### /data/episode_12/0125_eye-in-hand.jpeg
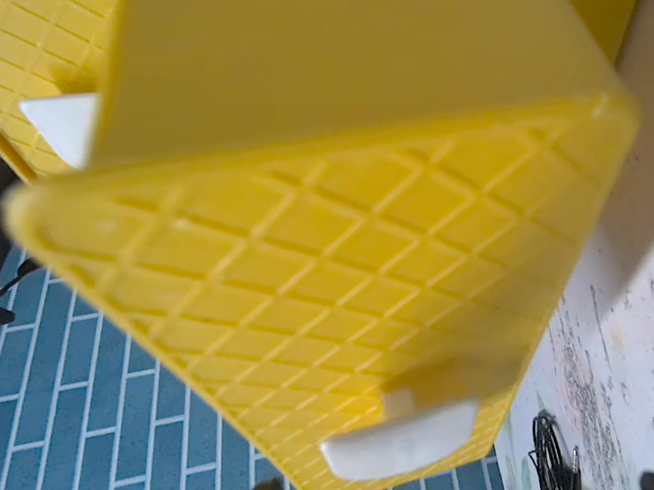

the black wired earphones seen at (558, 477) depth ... 314 millimeters.
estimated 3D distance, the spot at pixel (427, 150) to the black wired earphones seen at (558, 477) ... 331 millimeters.
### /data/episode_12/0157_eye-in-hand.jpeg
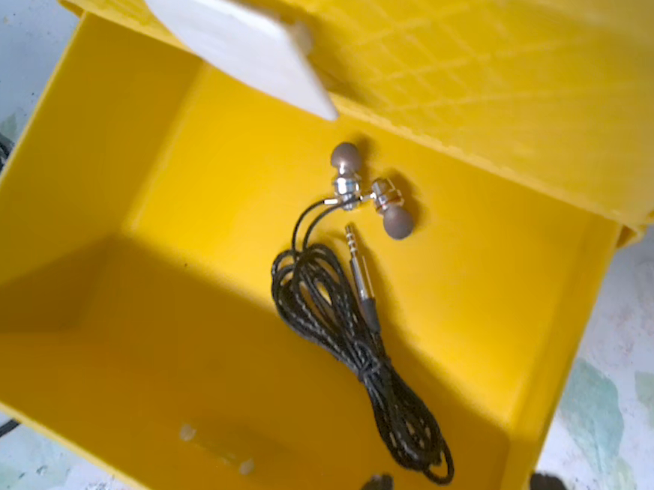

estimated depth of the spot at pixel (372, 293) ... 200 millimeters.
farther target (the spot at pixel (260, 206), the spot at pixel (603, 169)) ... The spot at pixel (260, 206).
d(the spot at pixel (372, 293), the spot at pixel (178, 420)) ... 77 millimeters.
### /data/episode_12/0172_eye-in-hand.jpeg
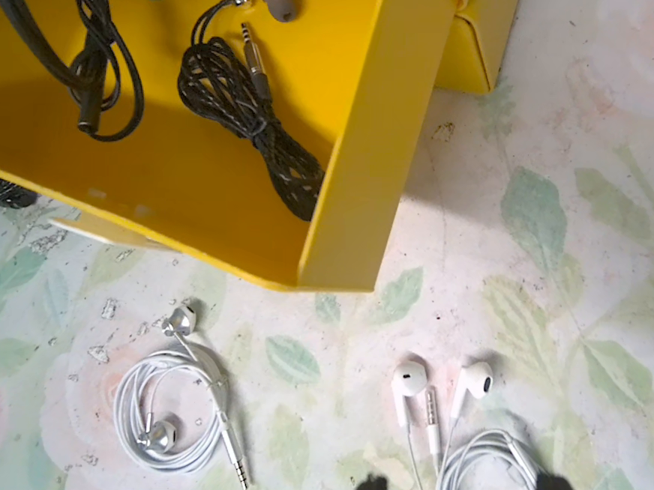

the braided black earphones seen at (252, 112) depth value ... 206 millimeters.
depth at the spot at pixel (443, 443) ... 248 millimeters.
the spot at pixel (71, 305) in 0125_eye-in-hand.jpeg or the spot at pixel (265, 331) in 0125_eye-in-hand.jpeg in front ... The spot at pixel (265, 331) in 0125_eye-in-hand.jpeg.
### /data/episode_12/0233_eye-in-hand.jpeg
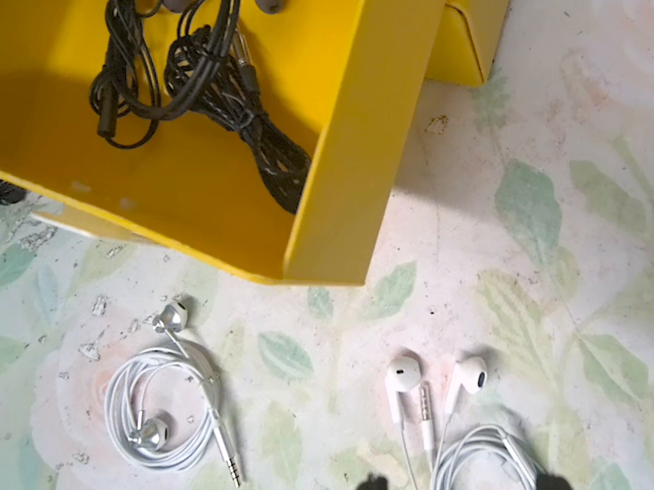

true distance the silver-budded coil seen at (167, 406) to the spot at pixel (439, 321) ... 160 millimeters.
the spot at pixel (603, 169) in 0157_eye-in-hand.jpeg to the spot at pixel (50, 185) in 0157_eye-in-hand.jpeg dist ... 187 millimeters.
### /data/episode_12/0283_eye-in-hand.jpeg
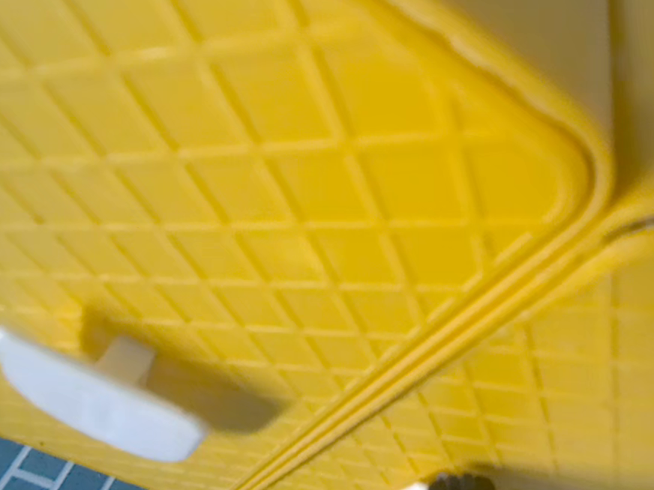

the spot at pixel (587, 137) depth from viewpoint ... 40 millimeters.
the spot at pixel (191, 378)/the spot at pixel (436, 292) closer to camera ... The spot at pixel (436, 292).
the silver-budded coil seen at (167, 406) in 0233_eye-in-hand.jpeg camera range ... 314 millimeters.
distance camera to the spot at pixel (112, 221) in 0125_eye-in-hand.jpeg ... 59 millimeters.
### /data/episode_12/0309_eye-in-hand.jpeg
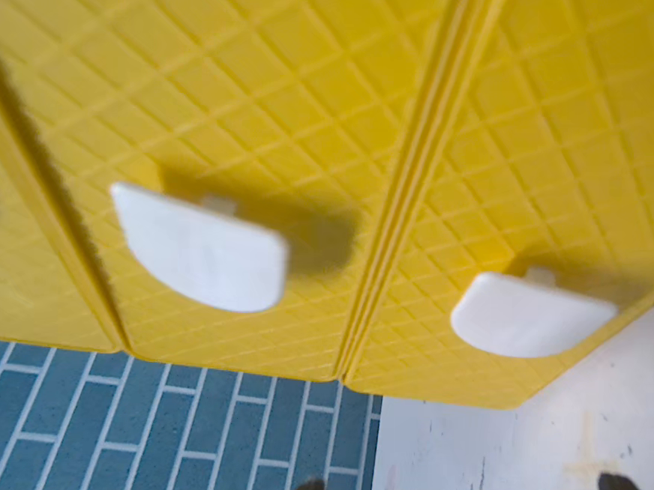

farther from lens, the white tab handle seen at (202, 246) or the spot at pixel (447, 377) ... The spot at pixel (447, 377).
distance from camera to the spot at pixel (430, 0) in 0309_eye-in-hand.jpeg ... 64 millimeters.
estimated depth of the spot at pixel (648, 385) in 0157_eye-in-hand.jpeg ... 236 millimeters.
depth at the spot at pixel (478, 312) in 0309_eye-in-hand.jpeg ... 117 millimeters.
